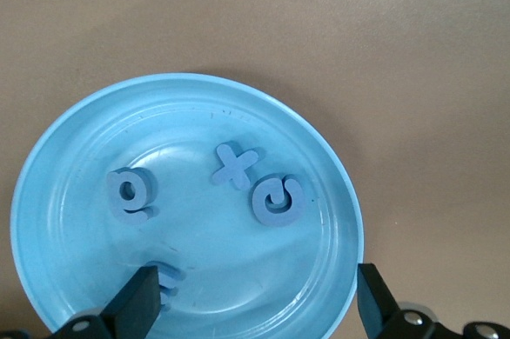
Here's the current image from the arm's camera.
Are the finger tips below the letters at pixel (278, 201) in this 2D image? Yes
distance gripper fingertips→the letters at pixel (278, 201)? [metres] 0.048 m
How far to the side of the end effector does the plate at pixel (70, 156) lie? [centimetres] Left: 10.8 cm
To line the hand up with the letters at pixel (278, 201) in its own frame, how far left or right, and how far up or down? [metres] Right: 0.010 m, up: 0.024 m
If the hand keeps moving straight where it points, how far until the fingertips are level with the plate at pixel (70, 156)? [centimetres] 3.4 cm
